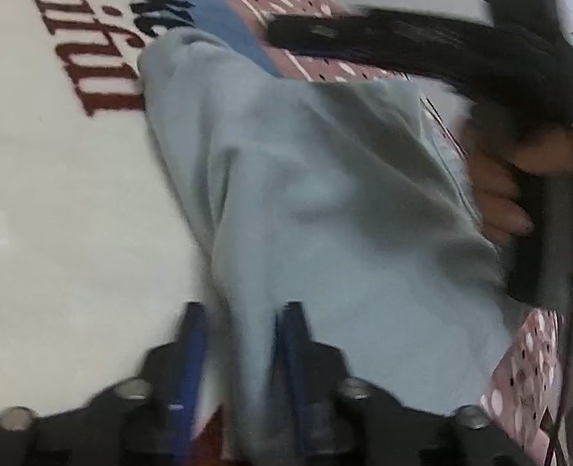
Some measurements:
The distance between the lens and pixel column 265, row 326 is 11.8 centimetres.
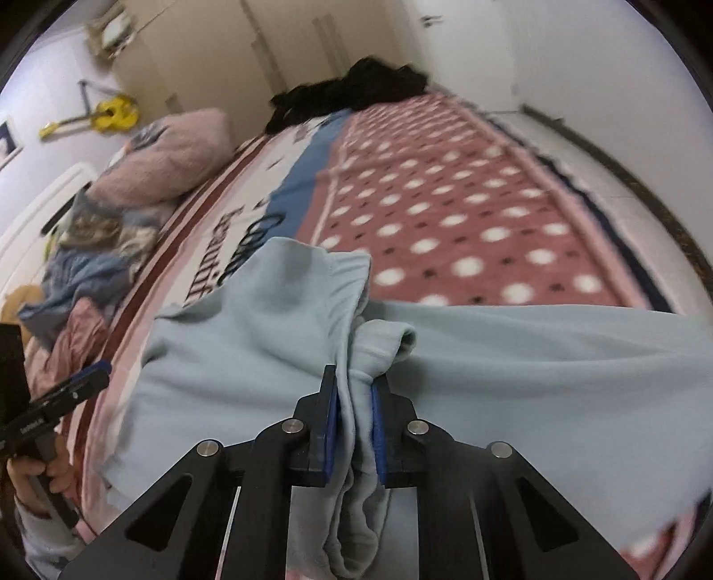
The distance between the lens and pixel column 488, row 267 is 17.9 centimetres.
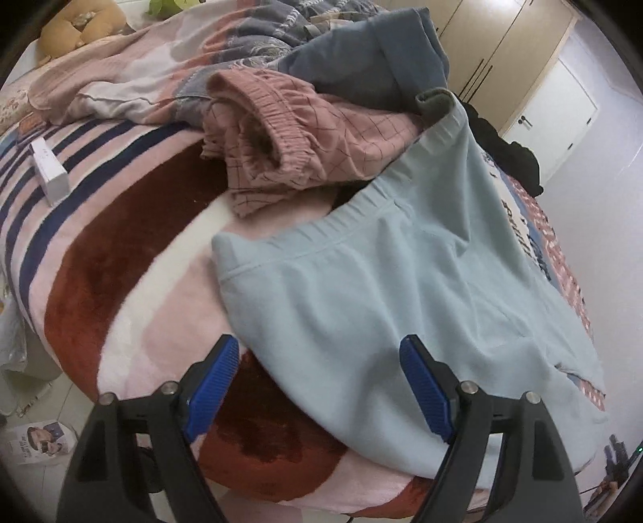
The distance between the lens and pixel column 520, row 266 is 22.6 centimetres.
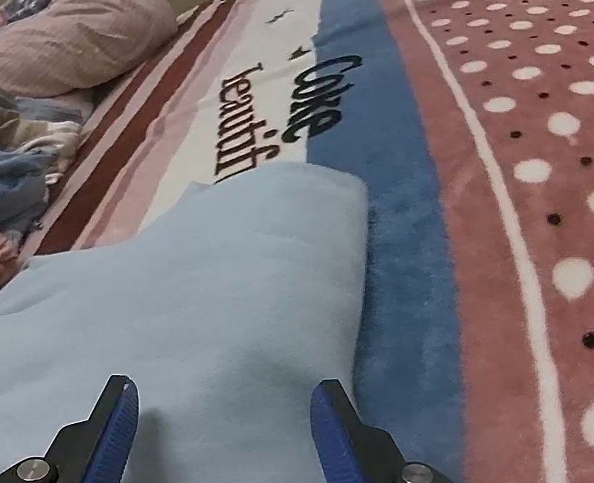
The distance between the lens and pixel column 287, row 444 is 11.9 centimetres.
